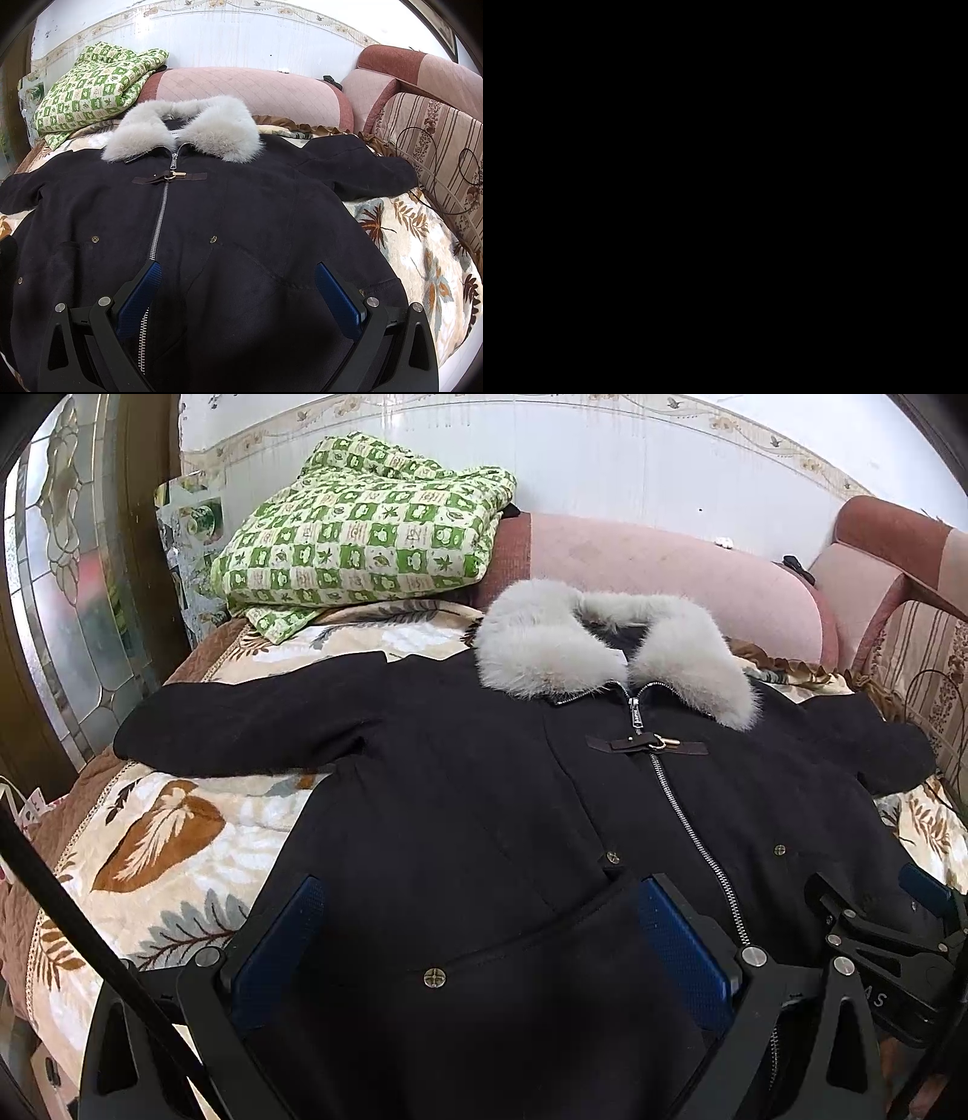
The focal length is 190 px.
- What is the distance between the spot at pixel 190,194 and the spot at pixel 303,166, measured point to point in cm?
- 19.0 cm
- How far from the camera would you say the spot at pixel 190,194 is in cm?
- Roughly 25.6 cm.
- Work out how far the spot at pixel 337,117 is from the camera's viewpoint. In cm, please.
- I'd estimate 53.5 cm.
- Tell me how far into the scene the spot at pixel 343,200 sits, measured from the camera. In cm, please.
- Its depth is about 28.4 cm.
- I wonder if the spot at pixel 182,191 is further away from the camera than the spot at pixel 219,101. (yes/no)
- No
